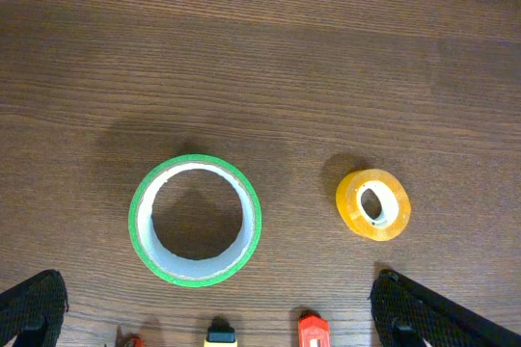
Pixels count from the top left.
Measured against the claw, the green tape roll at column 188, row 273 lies left.
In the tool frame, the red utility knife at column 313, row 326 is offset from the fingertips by seven centimetres right, fifteen centimetres down and ten centimetres forward.
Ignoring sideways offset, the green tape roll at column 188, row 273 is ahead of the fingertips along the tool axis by nine centimetres.
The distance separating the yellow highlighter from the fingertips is eighteen centimetres.
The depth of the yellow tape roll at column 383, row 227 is twenty-five centimetres.
